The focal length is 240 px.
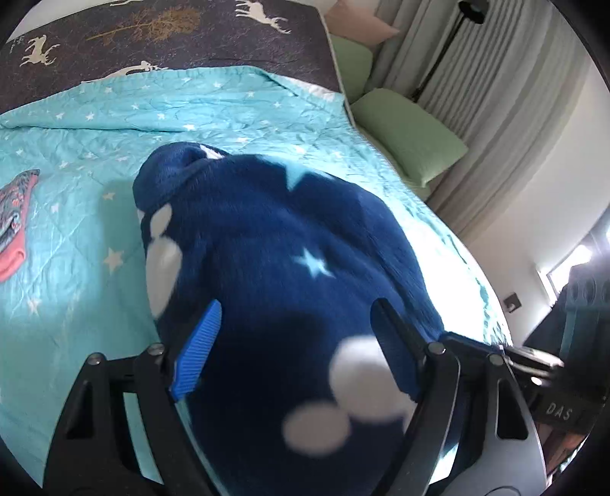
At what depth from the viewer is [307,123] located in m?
0.682

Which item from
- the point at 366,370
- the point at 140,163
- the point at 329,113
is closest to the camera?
the point at 366,370

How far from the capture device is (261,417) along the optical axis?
9.0 cm

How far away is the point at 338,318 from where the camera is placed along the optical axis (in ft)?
0.411

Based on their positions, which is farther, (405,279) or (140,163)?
(140,163)

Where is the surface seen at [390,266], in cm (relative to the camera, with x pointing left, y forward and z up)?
(-7.2, 16.5, -1.9)

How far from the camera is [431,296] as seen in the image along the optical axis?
1.104 ft

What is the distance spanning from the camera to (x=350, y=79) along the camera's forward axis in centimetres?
94.6

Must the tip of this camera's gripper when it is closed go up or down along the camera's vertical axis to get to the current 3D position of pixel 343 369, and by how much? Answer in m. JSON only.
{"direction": "down", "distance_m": 0.032}

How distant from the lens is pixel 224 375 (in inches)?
4.01

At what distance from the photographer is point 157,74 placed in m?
0.457

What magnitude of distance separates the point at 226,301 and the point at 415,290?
0.444 ft

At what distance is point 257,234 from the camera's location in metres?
0.145

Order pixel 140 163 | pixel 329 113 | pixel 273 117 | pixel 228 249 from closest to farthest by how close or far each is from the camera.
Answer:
pixel 228 249 → pixel 140 163 → pixel 273 117 → pixel 329 113

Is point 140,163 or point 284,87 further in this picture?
point 284,87

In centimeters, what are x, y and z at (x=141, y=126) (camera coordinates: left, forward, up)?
(37.1, 42.6, 27.8)

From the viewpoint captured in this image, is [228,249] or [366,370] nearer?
[366,370]

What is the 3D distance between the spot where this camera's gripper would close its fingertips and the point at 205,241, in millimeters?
66

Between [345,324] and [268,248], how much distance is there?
64 millimetres

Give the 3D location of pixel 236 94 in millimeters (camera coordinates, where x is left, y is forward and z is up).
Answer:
(173, 579, 435)

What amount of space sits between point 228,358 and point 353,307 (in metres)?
0.078

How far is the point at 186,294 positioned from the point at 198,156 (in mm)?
126

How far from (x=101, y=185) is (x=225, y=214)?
10.49 inches

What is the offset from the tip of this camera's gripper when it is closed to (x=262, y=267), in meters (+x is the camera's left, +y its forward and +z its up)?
(0.018, 0.001, 0.020)

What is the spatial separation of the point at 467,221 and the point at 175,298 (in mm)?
1151

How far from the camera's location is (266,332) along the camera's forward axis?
113mm

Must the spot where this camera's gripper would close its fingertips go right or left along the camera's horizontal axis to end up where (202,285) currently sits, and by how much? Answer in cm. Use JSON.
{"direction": "left", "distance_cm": 5.3}
